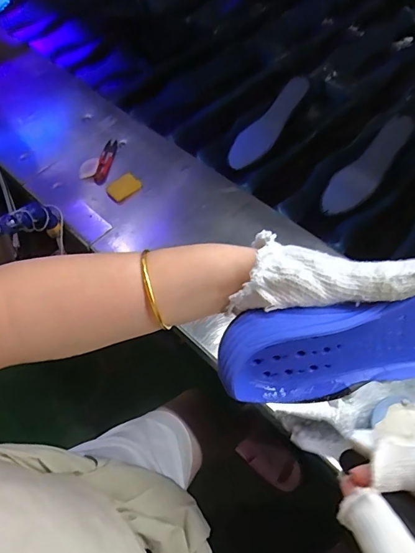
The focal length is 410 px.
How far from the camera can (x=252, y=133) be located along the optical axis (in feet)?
2.542

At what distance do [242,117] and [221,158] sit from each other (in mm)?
93

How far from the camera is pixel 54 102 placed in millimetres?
829

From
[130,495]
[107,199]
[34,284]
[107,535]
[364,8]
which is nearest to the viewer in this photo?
[107,535]

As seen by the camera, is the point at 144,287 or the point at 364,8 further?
the point at 364,8

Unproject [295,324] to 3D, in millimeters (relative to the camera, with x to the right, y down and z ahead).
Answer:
(58, 32, 273)

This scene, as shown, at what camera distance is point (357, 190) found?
2.261 ft

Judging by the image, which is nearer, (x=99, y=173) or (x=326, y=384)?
(x=326, y=384)

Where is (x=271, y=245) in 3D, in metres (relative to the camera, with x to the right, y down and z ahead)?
(0.044, -0.022, 0.286)

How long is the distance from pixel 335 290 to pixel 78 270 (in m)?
0.180

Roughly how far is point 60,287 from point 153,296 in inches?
2.55

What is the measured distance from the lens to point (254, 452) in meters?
1.062

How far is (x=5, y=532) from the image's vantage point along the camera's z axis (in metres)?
0.185

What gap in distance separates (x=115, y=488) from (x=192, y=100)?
803 millimetres

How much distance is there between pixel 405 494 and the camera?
220mm

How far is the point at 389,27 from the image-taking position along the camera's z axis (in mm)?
1050

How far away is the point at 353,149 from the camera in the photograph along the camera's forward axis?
0.736 metres

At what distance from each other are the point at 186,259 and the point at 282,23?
3.384 feet

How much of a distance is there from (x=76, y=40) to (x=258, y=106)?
20.26 inches

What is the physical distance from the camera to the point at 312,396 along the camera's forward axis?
0.310 m

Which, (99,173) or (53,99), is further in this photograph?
(53,99)

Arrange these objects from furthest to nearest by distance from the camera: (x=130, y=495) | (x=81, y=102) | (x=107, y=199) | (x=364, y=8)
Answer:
1. (x=364, y=8)
2. (x=81, y=102)
3. (x=107, y=199)
4. (x=130, y=495)

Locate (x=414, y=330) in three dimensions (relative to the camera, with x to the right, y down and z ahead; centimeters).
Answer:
(15.0, 3.9, 29.9)
